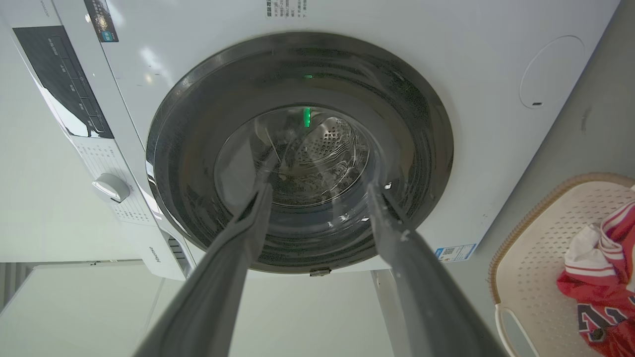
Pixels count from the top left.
Range to point (x=335, y=60)?
Answer: 11.6 in
quick check: point (x=103, y=310) or point (x=166, y=192) closer to cam?
Answer: point (x=166, y=192)
Work out how far point (x=371, y=149) is from the camera's viewpoint.
Answer: 16.3 in
Estimate the true distance between point (x=103, y=310) and point (x=399, y=134).
Answer: 68.6 in
In three-dimensional space, how far apart are point (x=95, y=50) and point (x=576, y=307)?
Answer: 33.6 in
Which of the two, point (x=576, y=307) or point (x=95, y=50), is further from the camera?
Answer: point (x=576, y=307)
Can you tell how far point (x=399, y=134) is from the camera?
Answer: 14.4 in
